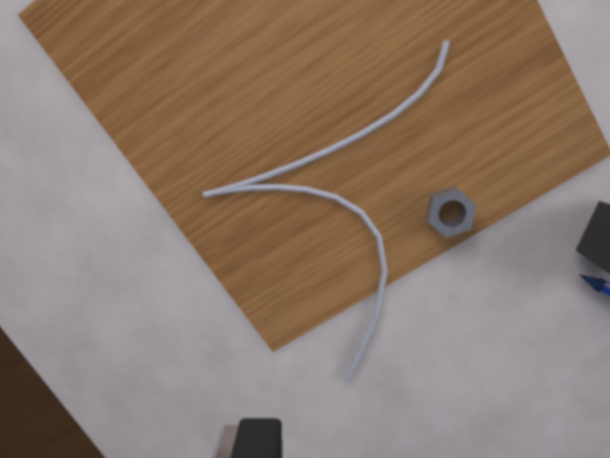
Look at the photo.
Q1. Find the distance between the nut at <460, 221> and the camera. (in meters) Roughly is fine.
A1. about 0.38m

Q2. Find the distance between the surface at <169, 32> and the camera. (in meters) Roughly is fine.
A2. about 0.38m

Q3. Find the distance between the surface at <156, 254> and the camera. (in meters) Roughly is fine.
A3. about 0.42m

